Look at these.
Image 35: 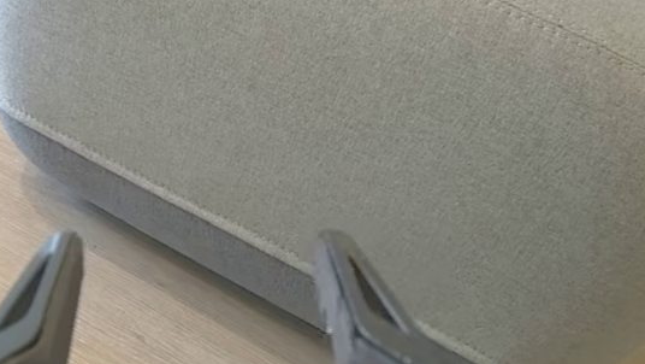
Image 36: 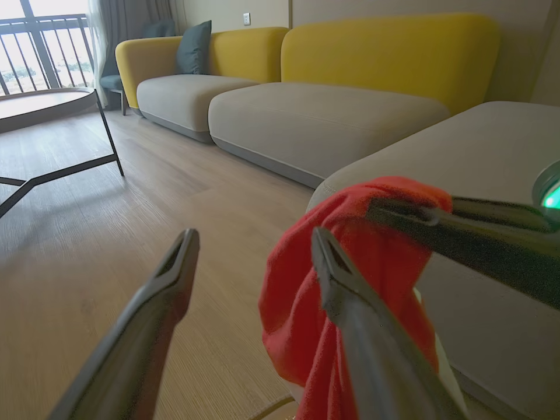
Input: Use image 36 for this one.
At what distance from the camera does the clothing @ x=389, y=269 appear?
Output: 4.9 inches
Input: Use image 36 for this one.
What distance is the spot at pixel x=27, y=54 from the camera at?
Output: 96.4 inches
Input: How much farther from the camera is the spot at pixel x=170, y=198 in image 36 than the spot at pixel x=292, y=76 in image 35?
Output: 34.5 inches
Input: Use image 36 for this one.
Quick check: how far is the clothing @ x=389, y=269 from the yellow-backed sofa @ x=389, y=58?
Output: 54.5 inches
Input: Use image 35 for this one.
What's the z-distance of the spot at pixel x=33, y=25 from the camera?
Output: 16.0 inches
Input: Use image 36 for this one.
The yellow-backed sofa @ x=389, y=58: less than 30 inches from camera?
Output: No
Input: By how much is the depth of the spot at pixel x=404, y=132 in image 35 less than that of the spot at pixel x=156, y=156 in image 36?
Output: 51.2 inches
